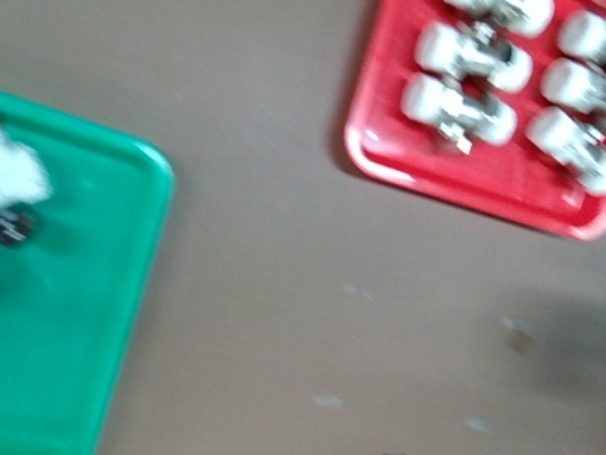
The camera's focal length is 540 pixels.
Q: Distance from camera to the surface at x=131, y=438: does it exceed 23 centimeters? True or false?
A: true
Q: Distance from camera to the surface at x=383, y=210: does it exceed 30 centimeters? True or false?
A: true
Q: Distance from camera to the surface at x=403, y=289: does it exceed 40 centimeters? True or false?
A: true
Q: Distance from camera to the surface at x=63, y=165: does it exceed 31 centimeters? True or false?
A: true
